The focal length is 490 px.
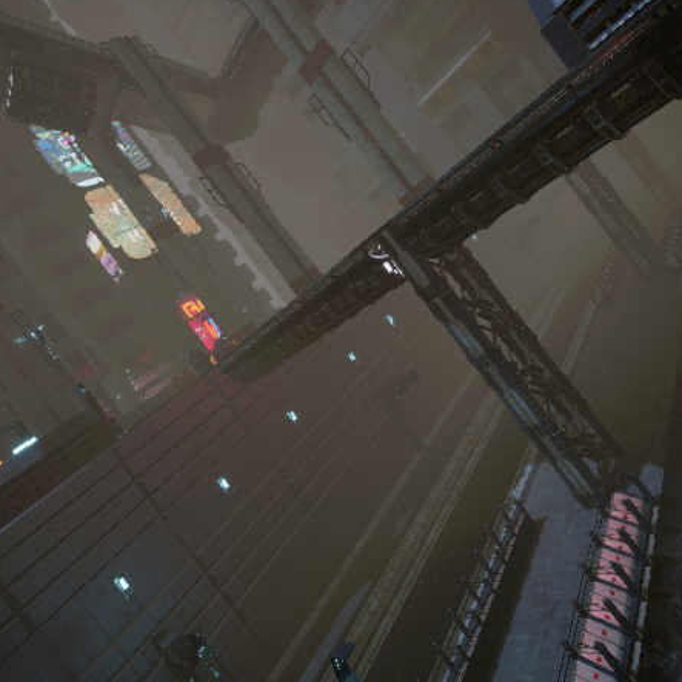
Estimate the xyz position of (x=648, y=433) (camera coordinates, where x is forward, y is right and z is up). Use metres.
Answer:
(20.14, 11.32, -3.40)

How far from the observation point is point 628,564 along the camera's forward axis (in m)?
15.1

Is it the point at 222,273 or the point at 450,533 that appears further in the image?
the point at 222,273

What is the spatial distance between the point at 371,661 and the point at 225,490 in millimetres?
9363

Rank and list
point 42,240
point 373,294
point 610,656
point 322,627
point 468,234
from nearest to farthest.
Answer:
point 610,656, point 468,234, point 373,294, point 322,627, point 42,240

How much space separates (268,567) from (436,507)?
8550 mm

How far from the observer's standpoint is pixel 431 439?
3275 cm

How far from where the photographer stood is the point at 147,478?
21.1 meters

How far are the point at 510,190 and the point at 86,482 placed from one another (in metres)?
19.0

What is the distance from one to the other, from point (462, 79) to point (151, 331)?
96.8ft

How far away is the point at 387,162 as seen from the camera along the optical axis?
87.1 feet

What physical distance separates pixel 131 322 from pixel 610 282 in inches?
1364

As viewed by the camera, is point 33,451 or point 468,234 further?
point 33,451

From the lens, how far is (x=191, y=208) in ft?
136

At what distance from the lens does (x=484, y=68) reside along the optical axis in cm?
3460

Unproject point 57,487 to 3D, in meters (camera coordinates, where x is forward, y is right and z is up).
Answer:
(18.80, -11.47, -5.89)

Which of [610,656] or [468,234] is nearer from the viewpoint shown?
[610,656]

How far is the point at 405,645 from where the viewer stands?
18.1 metres

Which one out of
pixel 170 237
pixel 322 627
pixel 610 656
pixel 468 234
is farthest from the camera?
pixel 170 237

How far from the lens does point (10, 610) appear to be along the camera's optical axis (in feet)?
53.9

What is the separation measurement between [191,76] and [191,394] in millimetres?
20613

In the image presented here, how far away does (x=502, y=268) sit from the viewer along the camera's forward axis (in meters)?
49.6

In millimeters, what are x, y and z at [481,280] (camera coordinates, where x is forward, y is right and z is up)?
(19175, 5104, 2290)
